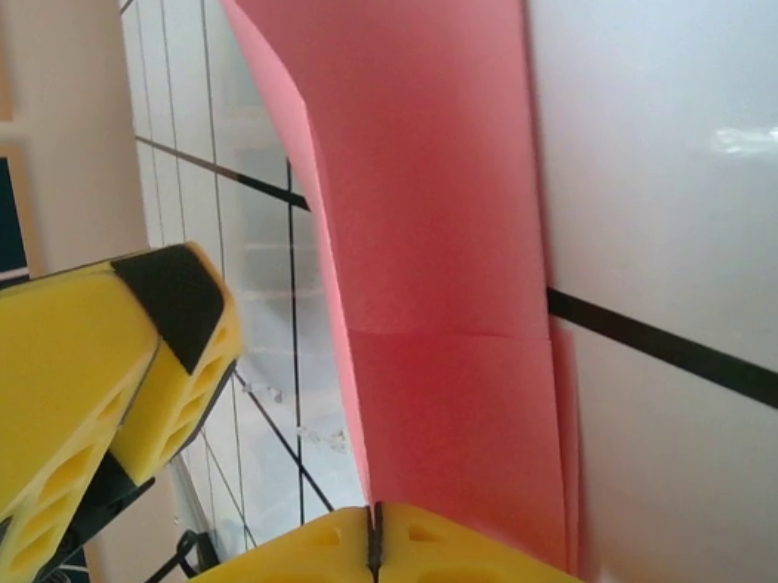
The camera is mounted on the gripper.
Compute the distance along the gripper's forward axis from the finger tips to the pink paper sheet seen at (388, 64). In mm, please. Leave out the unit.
30

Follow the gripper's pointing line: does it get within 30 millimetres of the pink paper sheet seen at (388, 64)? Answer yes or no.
No

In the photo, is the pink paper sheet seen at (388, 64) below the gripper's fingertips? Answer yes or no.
No

